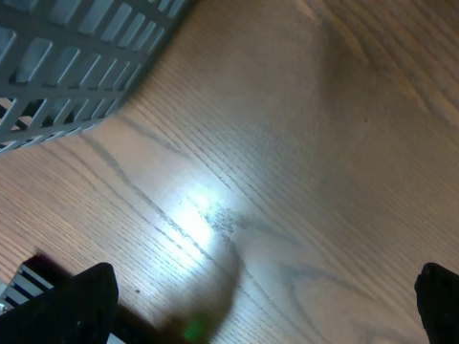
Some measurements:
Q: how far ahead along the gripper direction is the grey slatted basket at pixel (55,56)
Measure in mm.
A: 106
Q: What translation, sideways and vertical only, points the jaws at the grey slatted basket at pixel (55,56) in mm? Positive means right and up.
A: -111, 55
